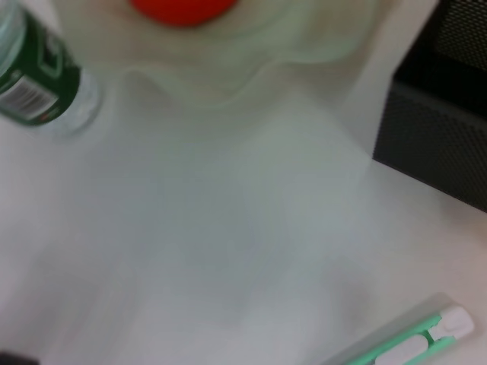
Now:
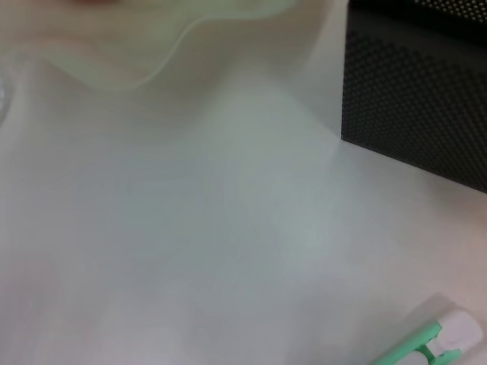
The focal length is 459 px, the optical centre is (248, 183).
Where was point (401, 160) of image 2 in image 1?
[420, 180]
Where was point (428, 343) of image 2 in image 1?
[429, 329]
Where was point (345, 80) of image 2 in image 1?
[386, 122]
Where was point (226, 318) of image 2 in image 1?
[265, 297]
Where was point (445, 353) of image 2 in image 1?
[442, 338]
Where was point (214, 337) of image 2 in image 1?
[254, 311]
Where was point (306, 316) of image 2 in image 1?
[331, 301]
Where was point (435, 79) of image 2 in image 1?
[457, 132]
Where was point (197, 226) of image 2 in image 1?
[245, 220]
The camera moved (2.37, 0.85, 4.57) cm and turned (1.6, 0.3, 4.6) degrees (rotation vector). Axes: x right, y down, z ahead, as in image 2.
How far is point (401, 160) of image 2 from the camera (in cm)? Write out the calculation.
Match in image 1: (420, 180)
Lens distortion: small
With the camera's turn undone = (420, 180) rotated by (-1.6, -0.3, -4.6) degrees = (417, 179)
Disparity in y = 179 - 160 = 19 px
Pixels from centre = 179 - 183 = -4 px
Depth = (focal length × move down - pixels from centre × move ahead) / disparity = (459 × 0.85 - (-4) × 4.57) / 19 = (390.15 - (-18.28)) / 19 = 408.43 / 19 = 21.5 cm
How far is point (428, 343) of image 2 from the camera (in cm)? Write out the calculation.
Match in image 1: (429, 329)
Lens distortion: small
With the camera's turn undone = (429, 329) rotated by (-1.6, -0.3, -4.6) degrees = (440, 328)
Disparity in y = 328 - 343 = -15 px
Pixels from centre = 328 - 183 = 145 px
Depth = (focal length × move down - pixels from centre × move ahead) / disparity = (459 × 0.85 - 145 × 4.57) / (-15) = (390.15 - 662.65) / (-15) = -272.5 / (-15) = 18.2 cm
